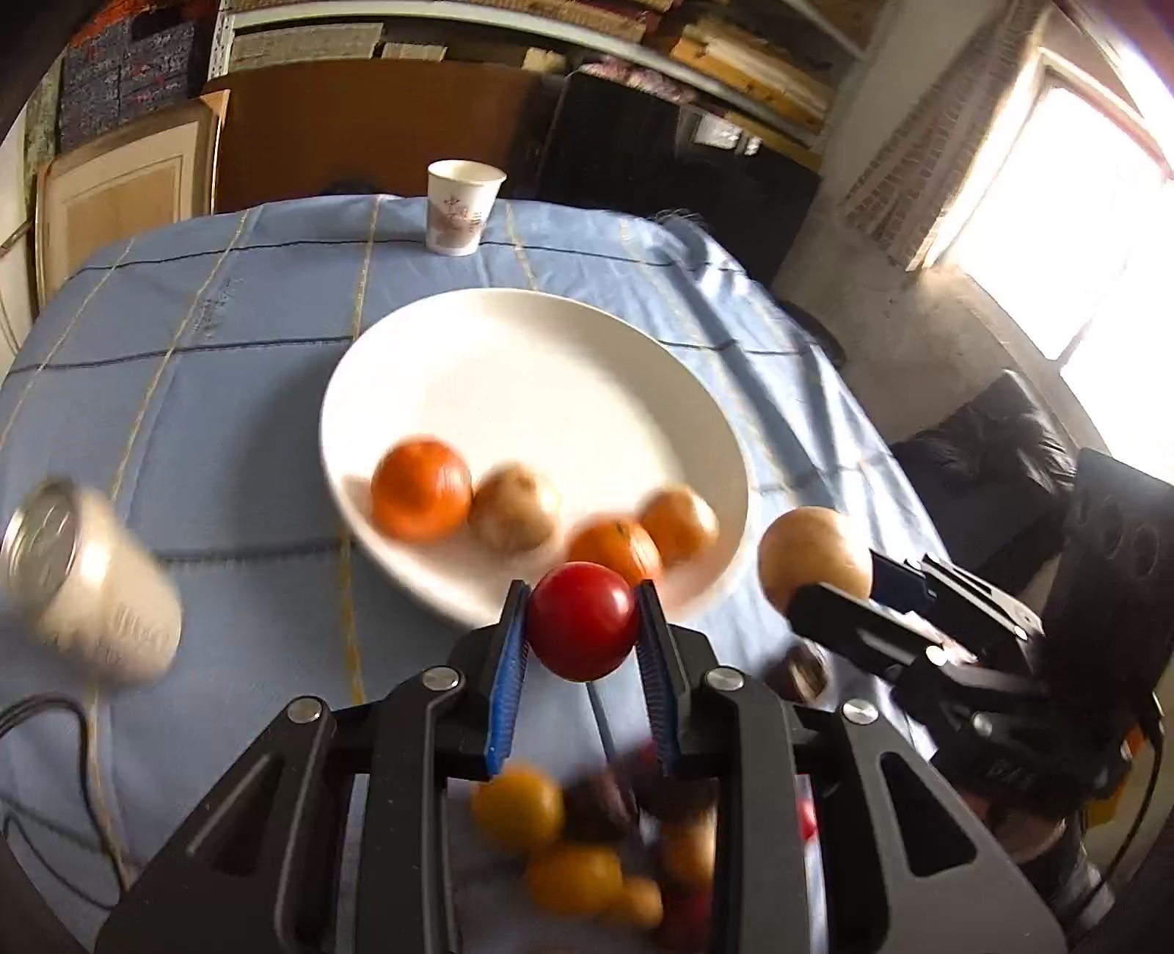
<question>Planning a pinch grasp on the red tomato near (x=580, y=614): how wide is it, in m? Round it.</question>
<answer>0.03 metres</answer>
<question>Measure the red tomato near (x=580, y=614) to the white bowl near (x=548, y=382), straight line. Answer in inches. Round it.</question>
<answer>9 inches</answer>
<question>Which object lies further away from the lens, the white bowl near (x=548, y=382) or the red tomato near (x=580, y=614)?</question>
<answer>The white bowl</answer>
